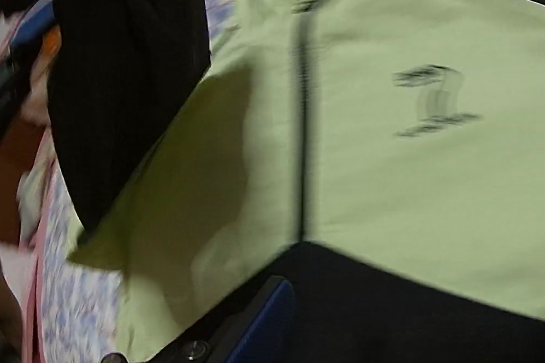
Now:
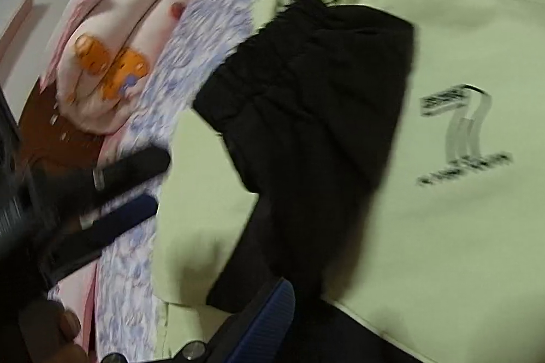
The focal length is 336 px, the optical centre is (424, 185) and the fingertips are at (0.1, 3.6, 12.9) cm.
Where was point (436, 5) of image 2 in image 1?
[413, 2]
